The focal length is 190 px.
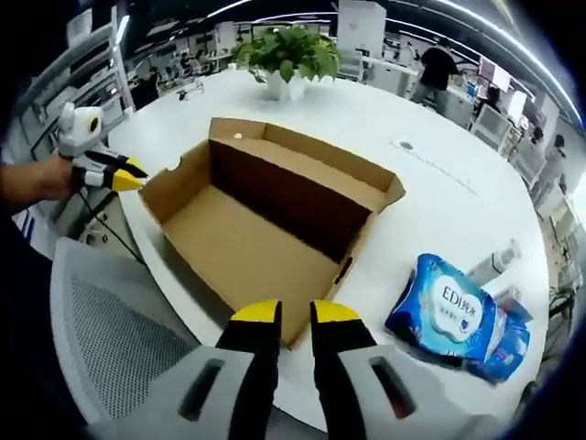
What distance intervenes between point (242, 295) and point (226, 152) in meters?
0.217

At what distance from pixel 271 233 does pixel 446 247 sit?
296 millimetres

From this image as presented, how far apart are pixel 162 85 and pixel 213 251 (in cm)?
676.3

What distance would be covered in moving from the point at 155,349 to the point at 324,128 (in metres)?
0.568

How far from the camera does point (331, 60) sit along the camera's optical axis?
0.485 meters

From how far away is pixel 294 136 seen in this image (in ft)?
1.235

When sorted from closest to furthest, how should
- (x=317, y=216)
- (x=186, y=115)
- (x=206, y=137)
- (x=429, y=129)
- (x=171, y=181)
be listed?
(x=317, y=216) → (x=171, y=181) → (x=206, y=137) → (x=429, y=129) → (x=186, y=115)

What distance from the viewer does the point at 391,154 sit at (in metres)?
0.405

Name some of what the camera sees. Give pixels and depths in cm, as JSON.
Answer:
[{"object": "open shoe box", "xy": [276, 230], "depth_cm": 28.1}]

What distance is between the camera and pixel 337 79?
2.941ft

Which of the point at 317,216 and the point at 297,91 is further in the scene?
the point at 297,91

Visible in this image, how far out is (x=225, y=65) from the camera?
402.1cm

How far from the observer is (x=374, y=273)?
0.236 m

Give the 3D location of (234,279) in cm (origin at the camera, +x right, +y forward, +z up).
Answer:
(-7.7, 23.5, -8.2)

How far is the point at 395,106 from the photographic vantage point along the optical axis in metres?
0.638

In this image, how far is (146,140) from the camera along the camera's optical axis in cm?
53.3

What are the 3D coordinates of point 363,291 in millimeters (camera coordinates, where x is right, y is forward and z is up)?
(90, 222, -96)

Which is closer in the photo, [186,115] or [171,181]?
[171,181]
